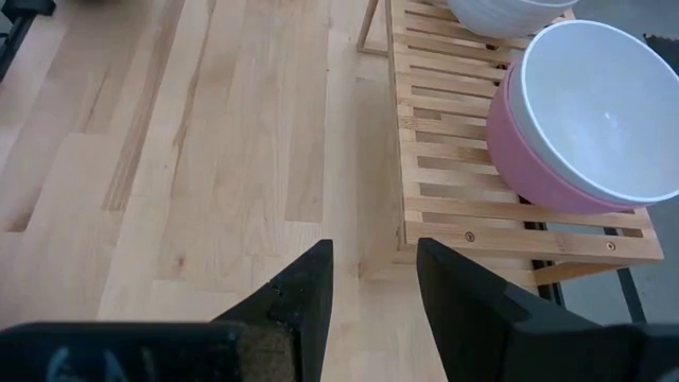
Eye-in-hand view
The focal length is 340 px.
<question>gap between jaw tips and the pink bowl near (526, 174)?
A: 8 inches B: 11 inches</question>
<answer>A</answer>
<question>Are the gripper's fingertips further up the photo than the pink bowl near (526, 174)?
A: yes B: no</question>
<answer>B</answer>
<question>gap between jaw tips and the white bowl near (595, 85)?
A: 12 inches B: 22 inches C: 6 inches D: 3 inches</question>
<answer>A</answer>
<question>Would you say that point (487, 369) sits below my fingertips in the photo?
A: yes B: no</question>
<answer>A</answer>
